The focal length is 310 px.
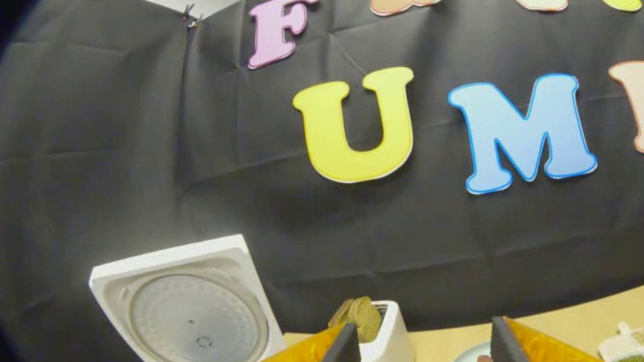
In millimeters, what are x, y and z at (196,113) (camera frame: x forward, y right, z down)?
(1066, -491, -279)

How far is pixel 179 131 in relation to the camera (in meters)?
1.071

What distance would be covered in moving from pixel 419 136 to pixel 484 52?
0.327 meters

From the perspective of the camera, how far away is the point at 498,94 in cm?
64.8

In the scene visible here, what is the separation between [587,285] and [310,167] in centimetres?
88.3

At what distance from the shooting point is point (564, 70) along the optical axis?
0.563 m

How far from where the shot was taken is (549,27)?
569mm

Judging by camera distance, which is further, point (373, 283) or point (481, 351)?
point (373, 283)

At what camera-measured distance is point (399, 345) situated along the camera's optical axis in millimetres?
495

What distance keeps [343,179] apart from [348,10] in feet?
2.039

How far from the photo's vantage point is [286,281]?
0.903 m

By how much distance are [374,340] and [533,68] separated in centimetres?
82.4

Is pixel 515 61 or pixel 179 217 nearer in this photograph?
pixel 515 61

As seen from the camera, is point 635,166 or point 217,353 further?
point 635,166

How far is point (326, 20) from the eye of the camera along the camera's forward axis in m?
0.884

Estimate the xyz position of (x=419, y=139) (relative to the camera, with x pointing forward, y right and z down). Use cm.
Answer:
(74.3, 24.6, -12.3)

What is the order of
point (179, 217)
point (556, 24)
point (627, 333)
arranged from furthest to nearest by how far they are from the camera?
point (179, 217)
point (556, 24)
point (627, 333)

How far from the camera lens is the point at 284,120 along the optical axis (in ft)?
2.996

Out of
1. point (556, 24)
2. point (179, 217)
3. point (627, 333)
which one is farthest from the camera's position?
point (179, 217)

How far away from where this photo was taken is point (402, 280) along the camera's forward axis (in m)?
0.774

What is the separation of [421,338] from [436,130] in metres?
0.625

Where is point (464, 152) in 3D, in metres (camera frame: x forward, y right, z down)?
(0.694, 0.351, -0.083)

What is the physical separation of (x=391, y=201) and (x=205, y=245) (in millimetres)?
522
